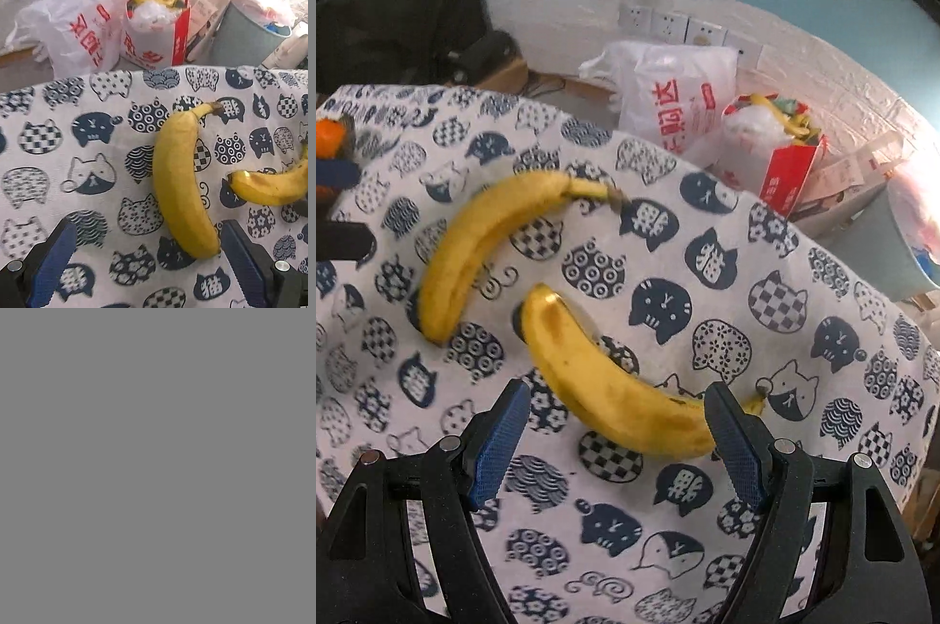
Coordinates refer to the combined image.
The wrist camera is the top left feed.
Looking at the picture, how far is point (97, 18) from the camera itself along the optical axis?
49.4 centimetres

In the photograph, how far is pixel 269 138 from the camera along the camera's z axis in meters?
0.24

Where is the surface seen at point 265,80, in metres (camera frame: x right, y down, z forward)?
(0.149, -0.099, 0.248)

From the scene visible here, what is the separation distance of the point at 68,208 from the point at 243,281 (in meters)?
0.14

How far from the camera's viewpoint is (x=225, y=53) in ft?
2.26

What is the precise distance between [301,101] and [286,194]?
153 millimetres

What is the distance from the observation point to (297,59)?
77.9 cm

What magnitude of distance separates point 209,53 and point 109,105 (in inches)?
27.48

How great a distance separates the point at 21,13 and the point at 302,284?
0.67 metres

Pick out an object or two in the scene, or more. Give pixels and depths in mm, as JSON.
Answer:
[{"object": "longer banana", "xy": [182, 182], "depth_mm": 173}, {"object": "cat-print tabletop", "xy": [43, 144], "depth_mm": 179}, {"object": "shorter banana", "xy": [271, 184], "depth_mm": 194}]

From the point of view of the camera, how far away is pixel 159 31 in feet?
1.52

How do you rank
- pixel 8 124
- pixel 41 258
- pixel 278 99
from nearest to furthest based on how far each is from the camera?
1. pixel 41 258
2. pixel 8 124
3. pixel 278 99

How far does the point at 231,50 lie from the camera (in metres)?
0.66

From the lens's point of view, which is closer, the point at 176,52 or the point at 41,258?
the point at 41,258

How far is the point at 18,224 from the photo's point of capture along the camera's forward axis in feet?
0.48

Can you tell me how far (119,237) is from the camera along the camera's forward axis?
173mm

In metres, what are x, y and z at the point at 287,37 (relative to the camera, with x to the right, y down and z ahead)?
(0.433, -0.380, 0.522)

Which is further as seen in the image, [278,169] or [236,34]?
[236,34]
